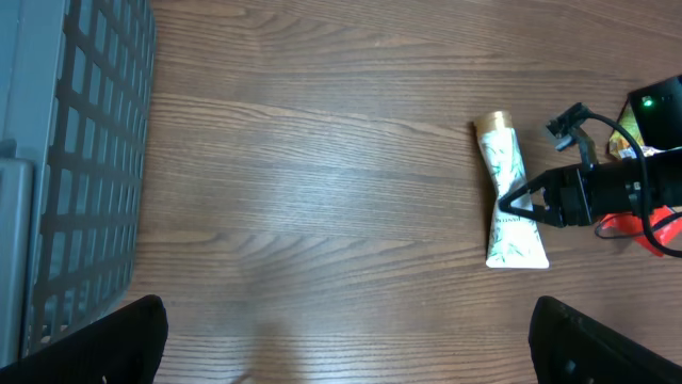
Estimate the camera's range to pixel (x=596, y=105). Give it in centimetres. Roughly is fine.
55
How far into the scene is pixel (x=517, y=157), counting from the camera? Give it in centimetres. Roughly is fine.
45
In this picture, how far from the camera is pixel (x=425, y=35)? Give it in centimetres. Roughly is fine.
49
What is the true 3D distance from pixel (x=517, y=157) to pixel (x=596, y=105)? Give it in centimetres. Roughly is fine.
22
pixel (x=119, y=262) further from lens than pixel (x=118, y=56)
Yep
